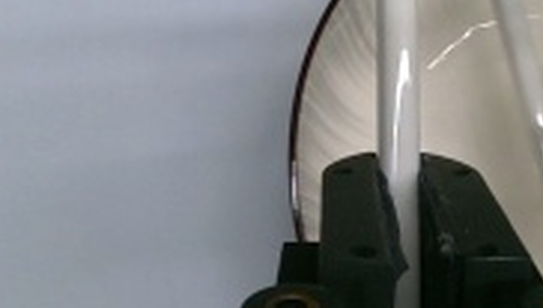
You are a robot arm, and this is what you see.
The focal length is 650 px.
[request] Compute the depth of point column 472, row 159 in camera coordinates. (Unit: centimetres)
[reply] 18
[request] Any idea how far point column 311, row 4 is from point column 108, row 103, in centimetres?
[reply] 7
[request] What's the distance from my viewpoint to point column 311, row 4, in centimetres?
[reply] 20
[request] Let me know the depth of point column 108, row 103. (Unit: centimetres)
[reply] 19
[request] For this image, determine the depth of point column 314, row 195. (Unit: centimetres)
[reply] 15
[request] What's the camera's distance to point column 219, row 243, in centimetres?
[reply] 17
